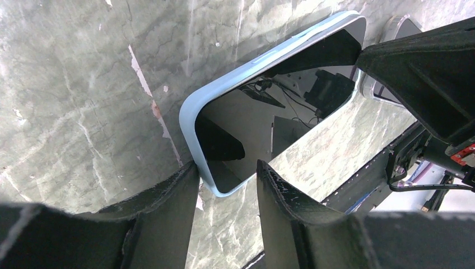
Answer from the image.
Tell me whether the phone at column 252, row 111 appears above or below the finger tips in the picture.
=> Above
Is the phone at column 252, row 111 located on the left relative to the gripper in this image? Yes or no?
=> No
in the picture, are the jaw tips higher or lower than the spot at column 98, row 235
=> Higher
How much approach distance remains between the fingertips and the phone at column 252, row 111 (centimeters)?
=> 2.0
